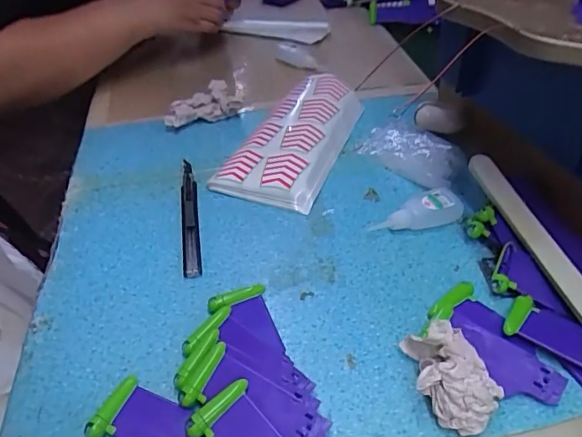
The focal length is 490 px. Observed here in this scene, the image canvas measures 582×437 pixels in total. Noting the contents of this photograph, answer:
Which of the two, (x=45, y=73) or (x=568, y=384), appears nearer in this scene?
(x=568, y=384)

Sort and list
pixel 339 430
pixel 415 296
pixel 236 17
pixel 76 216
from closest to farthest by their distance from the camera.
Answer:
1. pixel 339 430
2. pixel 415 296
3. pixel 76 216
4. pixel 236 17

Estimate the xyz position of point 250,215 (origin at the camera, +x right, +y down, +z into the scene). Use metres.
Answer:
(-0.037, -0.003, 0.450)

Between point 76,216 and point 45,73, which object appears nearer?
point 76,216

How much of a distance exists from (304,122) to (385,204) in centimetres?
12.9

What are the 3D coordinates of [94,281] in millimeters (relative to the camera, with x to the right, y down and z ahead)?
(-158, 50, 392)

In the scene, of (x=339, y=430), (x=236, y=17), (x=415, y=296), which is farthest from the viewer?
(x=236, y=17)

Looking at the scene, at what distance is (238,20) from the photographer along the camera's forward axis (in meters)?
0.759

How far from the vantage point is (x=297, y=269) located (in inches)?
15.71

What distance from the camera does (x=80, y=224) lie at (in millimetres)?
438

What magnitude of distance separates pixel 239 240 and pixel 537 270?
24.0 cm

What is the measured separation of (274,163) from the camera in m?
0.470

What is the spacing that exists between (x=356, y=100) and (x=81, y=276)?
35.3 cm

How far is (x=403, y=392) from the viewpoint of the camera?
1.045ft

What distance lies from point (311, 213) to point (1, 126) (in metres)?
0.476

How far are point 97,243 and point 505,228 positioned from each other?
0.344 meters

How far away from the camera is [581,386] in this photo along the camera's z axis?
0.315m

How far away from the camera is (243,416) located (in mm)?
294

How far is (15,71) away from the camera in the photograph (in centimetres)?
63.1

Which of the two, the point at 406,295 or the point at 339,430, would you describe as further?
the point at 406,295

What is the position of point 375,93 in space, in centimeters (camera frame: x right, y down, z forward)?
(10.6, -15.6, 61.1)

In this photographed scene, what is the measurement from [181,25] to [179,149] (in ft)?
0.707

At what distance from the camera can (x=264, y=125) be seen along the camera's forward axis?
54.0 cm
